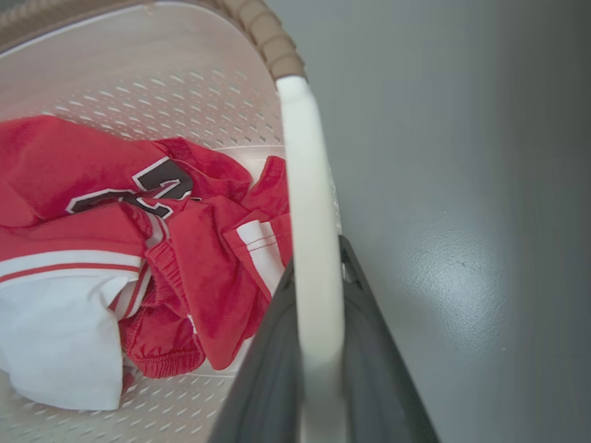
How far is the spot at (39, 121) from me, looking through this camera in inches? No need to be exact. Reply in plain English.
The scene depth at the spot at (39, 121) is 7 in.
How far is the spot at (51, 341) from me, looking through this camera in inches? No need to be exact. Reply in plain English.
The scene depth at the spot at (51, 341) is 8 in.
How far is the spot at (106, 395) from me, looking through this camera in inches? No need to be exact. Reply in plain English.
The scene depth at the spot at (106, 395) is 9 in.
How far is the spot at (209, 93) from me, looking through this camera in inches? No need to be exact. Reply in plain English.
The scene depth at the spot at (209, 93) is 7 in.
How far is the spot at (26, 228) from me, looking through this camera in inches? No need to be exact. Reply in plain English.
The scene depth at the spot at (26, 228) is 8 in.
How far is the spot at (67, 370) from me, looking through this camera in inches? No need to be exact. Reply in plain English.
The scene depth at the spot at (67, 370) is 8 in.
